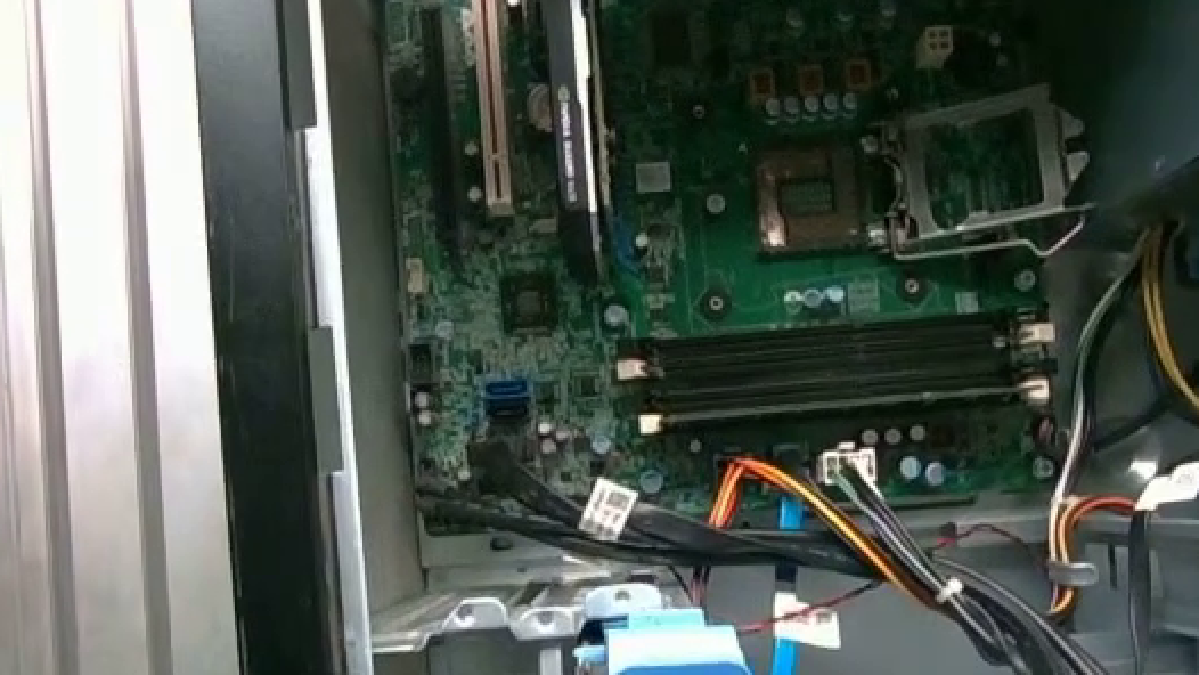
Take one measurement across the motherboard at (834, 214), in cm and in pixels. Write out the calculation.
True size ≈ 25.2 cm
Edges: (400, 214), (1079, 214)
Apparent size = 1079 - 400 = 679 px
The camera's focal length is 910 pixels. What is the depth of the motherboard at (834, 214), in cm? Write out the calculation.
Depth = focal length · true size / apparent size = 910 · 25.2 / 679 = 33.8 cm
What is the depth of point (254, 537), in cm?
19.4
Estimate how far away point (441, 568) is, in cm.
36.4
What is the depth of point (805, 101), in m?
0.343
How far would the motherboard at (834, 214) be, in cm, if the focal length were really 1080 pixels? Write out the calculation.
Depth = focal length · true size / apparent size = 1080 · 25.2 / 679 = 40.1 cm
